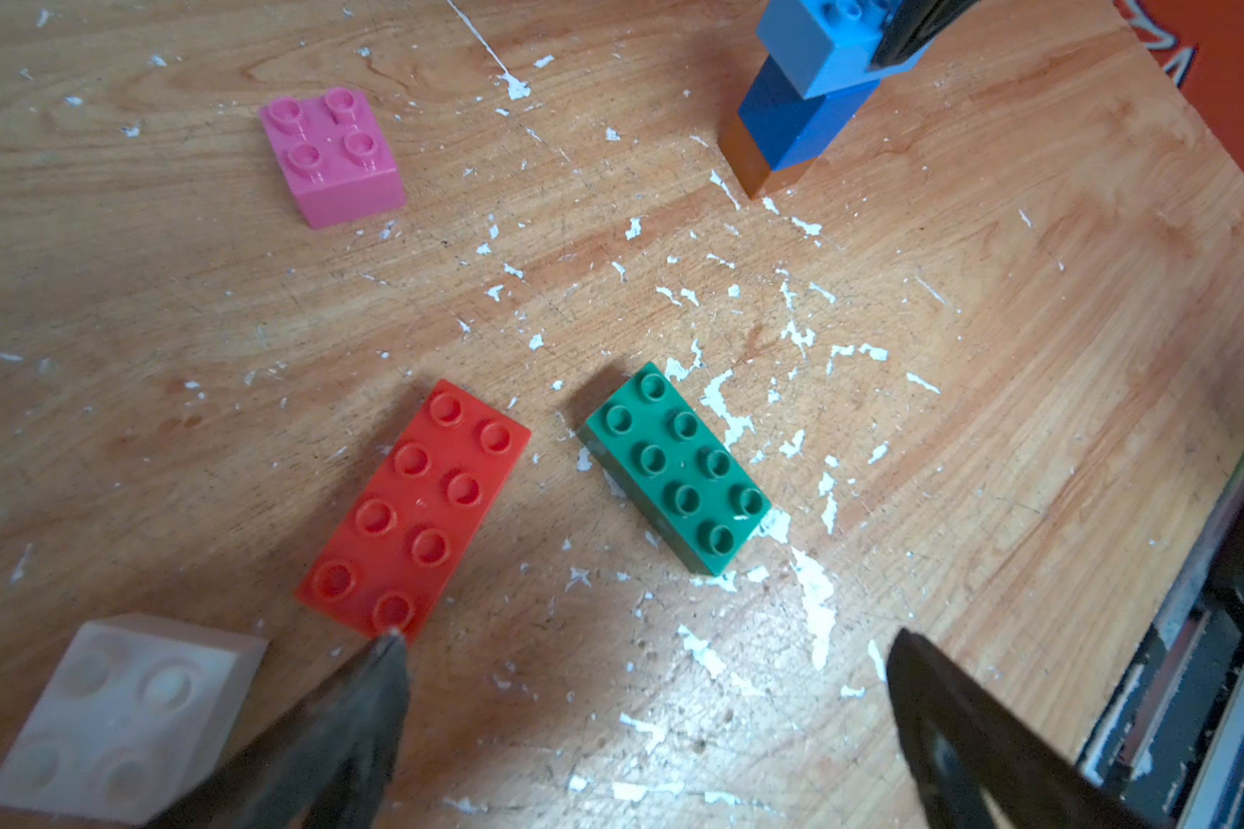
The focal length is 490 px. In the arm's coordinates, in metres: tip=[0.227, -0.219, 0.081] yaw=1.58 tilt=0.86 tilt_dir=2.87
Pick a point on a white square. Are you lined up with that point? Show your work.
White square: pixel (127, 728)
Where the gripper would land if lowered vertically: (577, 624)
Error right in the picture ≈ -0.102 m
Error up in the picture ≈ -0.015 m
Picture right, in the arm's axes = (cos(yaw), sin(yaw)) = (cos(1.58), sin(1.58)) = (-0.009, 1.000)
Picture up, in the arm's axes = (-sin(yaw), cos(yaw)) = (-1.000, -0.009)
Move = error right * picture right + error up * picture up = -0.102 * (-0.009, 1.000) + (-0.015) * (-1.000, -0.009) = (0.016, -0.102) m
Target = tip + move = (0.227, -0.219) + (0.016, -0.102) = (0.243, -0.321) m
Length of the move = sqrt(0.016^2 + (-0.102)^2) = 0.103 m
Lined up (within 0.02 m)? 0.103 >= 0.02, so no
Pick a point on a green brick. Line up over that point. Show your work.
Green brick: pixel (645, 435)
Where the gripper would land if lowered vertically: (577, 624)
Error right in the picture ≈ 0.018 m
Error up in the picture ≈ 0.055 m
Picture right, in the arm's axes = (cos(yaw), sin(yaw)) = (cos(1.58), sin(1.58)) = (-0.009, 1.000)
Picture up, in the arm's axes = (-sin(yaw), cos(yaw)) = (-1.000, -0.009)
Move = error right * picture right + error up * picture up = 0.018 * (-0.009, 1.000) + 0.055 * (-1.000, -0.009) = (-0.055, 0.018) m
Target = tip + move = (0.227, -0.219) + (-0.055, 0.018) = (0.172, -0.201) m
Length of the move = sqrt((-0.055)^2 + 0.018^2) = 0.058 m
Already lined up (within 0.02 m)? 0.058 >= 0.02, so no
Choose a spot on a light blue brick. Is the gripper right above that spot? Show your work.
Light blue brick: pixel (828, 11)
Where the gripper would land if lowered vertically: (577, 624)
Error right in the picture ≈ 0.062 m
Error up in the picture ≈ 0.176 m
Picture right, in the arm's axes = (cos(yaw), sin(yaw)) = (cos(1.58), sin(1.58)) = (-0.009, 1.000)
Picture up, in the arm's axes = (-sin(yaw), cos(yaw)) = (-1.000, -0.009)
Move = error right * picture right + error up * picture up = 0.062 * (-0.009, 1.000) + 0.176 * (-1.000, -0.009) = (-0.177, 0.060) m
Target = tip + move = (0.227, -0.219) + (-0.177, 0.060) = (0.050, -0.159) m
Length of the move = sqrt((-0.177)^2 + 0.060^2) = 0.187 m
Lined up (within 0.02 m)? 0.187 >= 0.02, so no
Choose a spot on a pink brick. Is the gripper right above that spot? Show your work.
Pink brick: pixel (328, 143)
Where the gripper would land if lowered vertically: (577, 624)
Error right in the picture ≈ -0.090 m
Error up in the picture ≈ 0.138 m
Picture right, in the arm's axes = (cos(yaw), sin(yaw)) = (cos(1.58), sin(1.58)) = (-0.009, 1.000)
Picture up, in the arm's axes = (-sin(yaw), cos(yaw)) = (-1.000, -0.009)
Move = error right * picture right + error up * picture up = -0.090 * (-0.009, 1.000) + 0.138 * (-1.000, -0.009) = (-0.137, -0.091) m
Target = tip + move = (0.227, -0.219) + (-0.137, -0.091) = (0.090, -0.310) m
Length of the move = sqrt((-0.137)^2 + (-0.091)^2) = 0.164 m
Lined up (within 0.02 m)? 0.164 >= 0.02, so no
